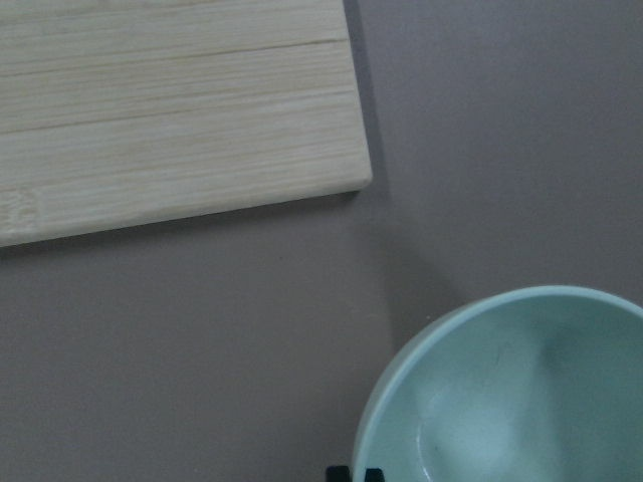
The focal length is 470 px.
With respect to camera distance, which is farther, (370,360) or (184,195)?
(370,360)

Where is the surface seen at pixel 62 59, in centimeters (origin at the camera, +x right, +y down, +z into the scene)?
(-10.4, -7.4, 18.7)

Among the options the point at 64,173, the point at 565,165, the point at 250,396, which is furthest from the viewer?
the point at 565,165

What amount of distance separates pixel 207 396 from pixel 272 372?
30 millimetres

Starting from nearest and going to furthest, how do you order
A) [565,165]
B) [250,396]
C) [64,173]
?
[64,173] < [250,396] < [565,165]

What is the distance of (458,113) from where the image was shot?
231 millimetres

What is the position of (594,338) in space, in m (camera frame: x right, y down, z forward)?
(0.109, 0.038, 0.187)

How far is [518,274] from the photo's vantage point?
23.3cm

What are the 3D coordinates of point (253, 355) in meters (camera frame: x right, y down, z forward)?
(-0.031, 0.050, 0.209)

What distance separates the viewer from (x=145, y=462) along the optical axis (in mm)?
199

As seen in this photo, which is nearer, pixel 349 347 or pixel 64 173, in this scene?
pixel 64 173

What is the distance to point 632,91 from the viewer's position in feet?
0.811

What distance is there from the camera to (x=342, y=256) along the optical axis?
8.57 inches

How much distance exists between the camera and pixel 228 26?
19.8 cm

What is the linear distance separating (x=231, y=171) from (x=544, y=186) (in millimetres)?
156

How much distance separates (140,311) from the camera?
0.202m

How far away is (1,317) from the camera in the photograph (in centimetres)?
19.3

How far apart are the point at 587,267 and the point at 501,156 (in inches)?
2.86

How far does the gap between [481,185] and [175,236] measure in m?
0.148

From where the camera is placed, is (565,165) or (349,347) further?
(565,165)

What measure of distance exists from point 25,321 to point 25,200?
51 mm

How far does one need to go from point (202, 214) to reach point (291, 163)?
44 mm

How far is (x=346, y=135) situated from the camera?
0.205 meters
